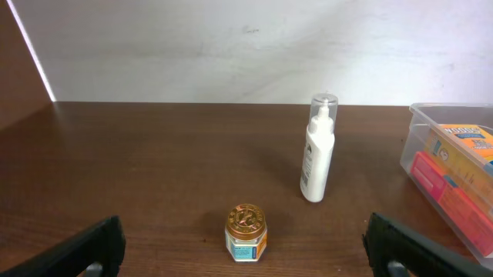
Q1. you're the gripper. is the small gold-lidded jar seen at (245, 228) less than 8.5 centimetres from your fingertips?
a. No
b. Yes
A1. a.

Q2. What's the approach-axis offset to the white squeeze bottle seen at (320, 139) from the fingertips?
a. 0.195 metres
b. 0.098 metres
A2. a.

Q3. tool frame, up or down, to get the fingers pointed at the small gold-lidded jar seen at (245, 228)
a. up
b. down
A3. b.

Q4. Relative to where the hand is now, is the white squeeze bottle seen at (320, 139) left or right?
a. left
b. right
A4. b.

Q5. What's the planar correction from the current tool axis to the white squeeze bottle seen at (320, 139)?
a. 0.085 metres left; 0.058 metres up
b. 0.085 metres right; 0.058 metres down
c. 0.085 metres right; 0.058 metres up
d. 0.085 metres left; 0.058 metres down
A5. b.

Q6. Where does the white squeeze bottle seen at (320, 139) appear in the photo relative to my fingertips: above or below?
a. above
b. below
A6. a.

